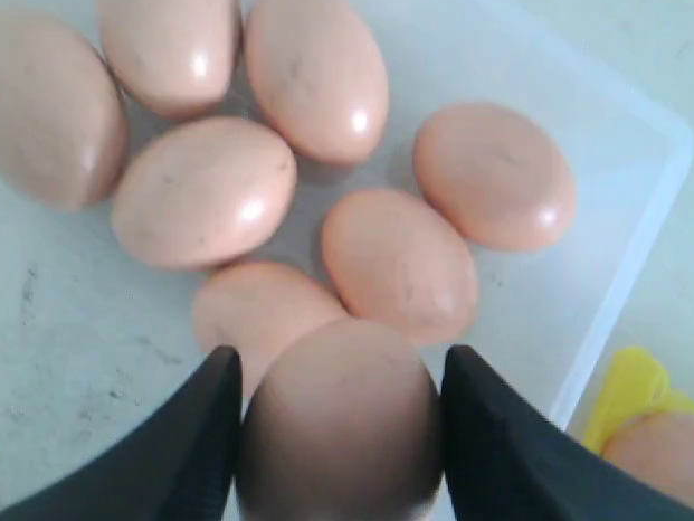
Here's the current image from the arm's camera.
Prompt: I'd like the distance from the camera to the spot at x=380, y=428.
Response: 10.1 cm.

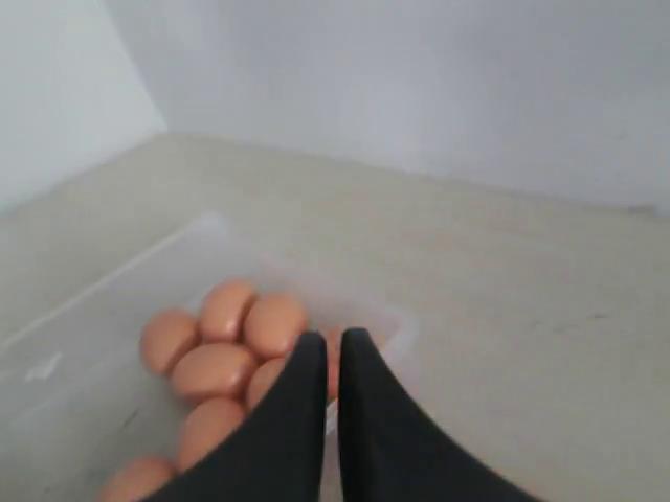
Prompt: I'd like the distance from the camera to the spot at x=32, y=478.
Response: 33.5 cm.

